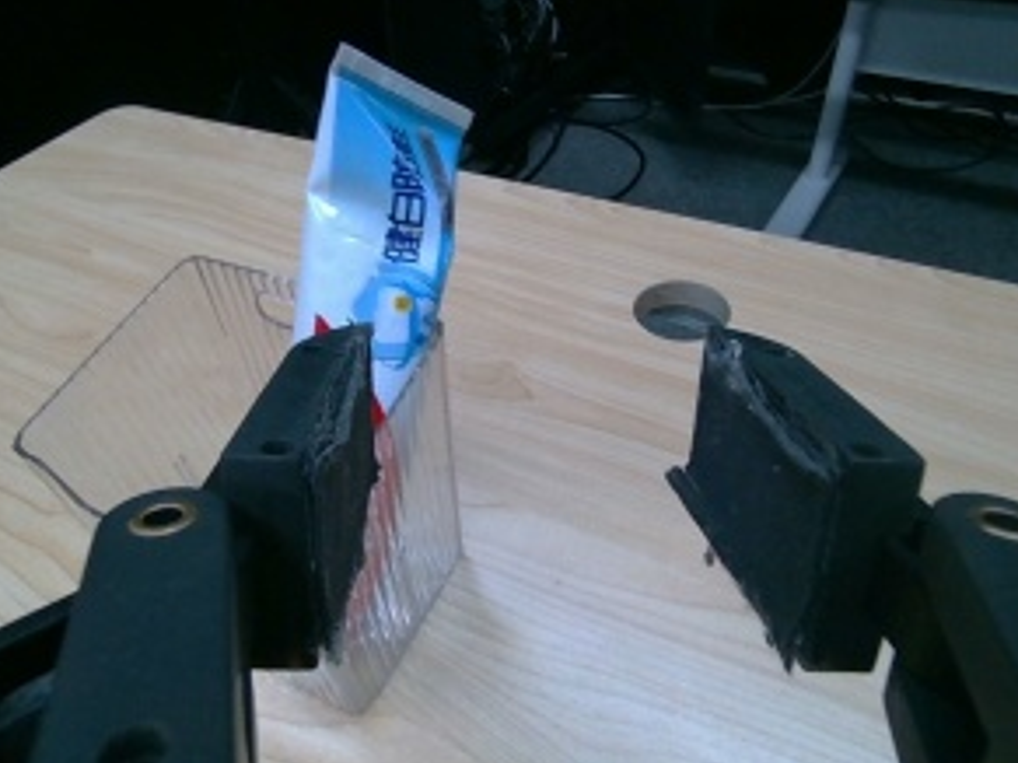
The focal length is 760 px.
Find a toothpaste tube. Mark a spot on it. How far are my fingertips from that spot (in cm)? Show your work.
Where the fingertips would meet: pixel (534, 404), depth ≈ 11.2 cm
Toothpaste tube: pixel (390, 131), depth ≈ 21.3 cm
Ahead = object depth - fingertip depth = 21.3 - 11.2 = 10.1 cm
Right of the fingertips ≈ -3.2 cm
Down from the fingertips ≈ -7.1 cm
Straight-line distance = √(ahead² + right² + down²) = √(10.1² + (-3.2)² + (-7.1)²) = 12.8 cm
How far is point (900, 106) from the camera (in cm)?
175.0
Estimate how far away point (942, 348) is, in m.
0.360
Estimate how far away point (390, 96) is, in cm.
21.5
